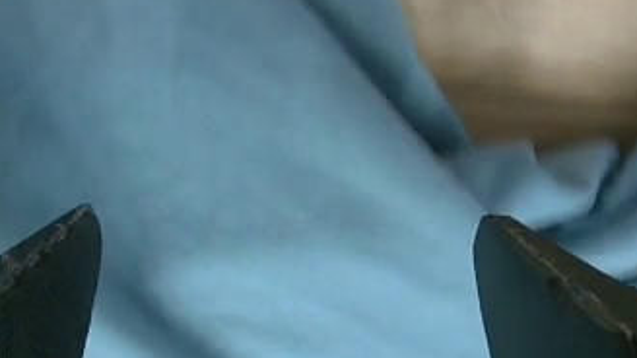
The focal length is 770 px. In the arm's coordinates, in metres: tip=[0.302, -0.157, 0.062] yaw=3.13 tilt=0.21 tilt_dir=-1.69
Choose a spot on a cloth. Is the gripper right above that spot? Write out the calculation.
Cloth: pixel (290, 187)
Spot straight below the gripper: (291, 136)
Gap right in the picture ≈ -0.001 m
Gap up in the picture ≈ -0.013 m
Picture right, in the arm's axes = (cos(yaw), sin(yaw)) = (cos(3.13), sin(3.13)) = (-1.000, 0.012)
Picture up, in the arm's axes = (-sin(yaw), cos(yaw)) = (-0.012, -1.000)
Move = gap right × picture right + gap up × picture up = -0.001 × (-1.000, 0.012) + (-0.013) × (-0.012, -1.000) = (0.001, 0.013) m
Goal = tip + move = (0.302, -0.157) + (0.001, 0.013) = (0.303, -0.144) m
Distance to move = √(0.001² + 0.013²) = 0.013 m
Lined up (within 0.02 m)? 0.013 < 0.02, so yes
